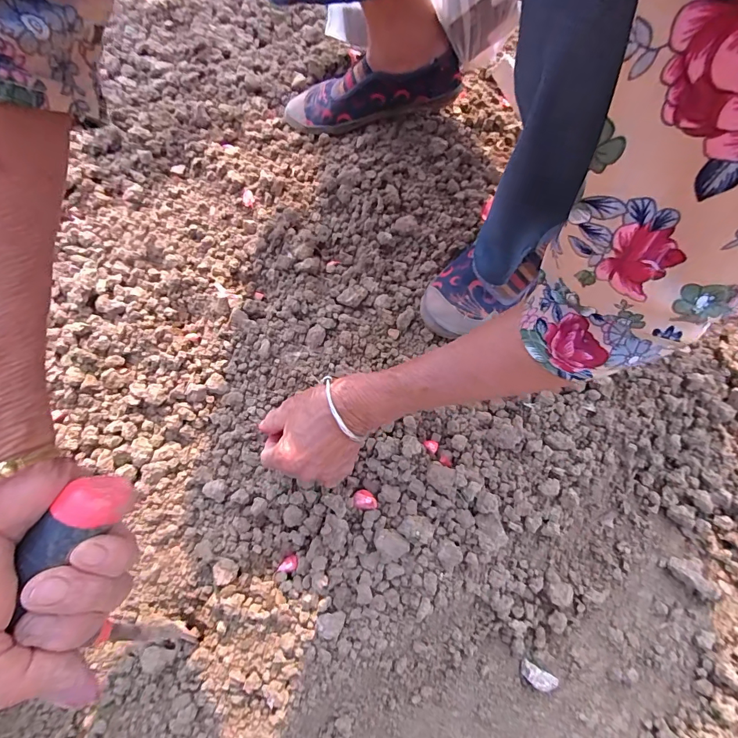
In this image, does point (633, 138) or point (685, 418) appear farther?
point (685, 418)

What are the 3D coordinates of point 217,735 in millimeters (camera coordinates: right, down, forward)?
(-137, 332, 364)

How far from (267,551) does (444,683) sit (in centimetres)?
22.7

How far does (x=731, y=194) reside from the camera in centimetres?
14.2

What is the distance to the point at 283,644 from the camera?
1.244ft

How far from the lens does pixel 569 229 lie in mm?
185

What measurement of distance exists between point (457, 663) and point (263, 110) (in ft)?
2.39

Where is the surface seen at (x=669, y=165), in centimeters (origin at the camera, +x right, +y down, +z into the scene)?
(10.8, -7.3, 14.4)

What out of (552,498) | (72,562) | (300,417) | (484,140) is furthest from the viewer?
(484,140)

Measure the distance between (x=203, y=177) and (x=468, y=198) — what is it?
1.172 feet

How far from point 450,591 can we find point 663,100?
1.325ft

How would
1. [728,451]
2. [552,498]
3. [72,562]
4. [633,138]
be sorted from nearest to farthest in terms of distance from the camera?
[633,138] < [72,562] < [552,498] < [728,451]

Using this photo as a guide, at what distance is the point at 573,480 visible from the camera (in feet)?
1.42

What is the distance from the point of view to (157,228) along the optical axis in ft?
1.65

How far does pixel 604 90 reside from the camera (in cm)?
14.7

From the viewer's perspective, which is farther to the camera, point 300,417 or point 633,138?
point 300,417

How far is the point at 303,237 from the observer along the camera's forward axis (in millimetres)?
488

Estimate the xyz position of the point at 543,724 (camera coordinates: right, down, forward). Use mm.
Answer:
(176, 359, 406)

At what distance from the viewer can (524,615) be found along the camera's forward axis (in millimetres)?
426

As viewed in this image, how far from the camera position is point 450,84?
512mm

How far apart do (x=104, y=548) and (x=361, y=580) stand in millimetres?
278

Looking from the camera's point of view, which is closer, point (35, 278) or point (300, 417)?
point (35, 278)

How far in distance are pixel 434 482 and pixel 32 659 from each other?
31.7cm
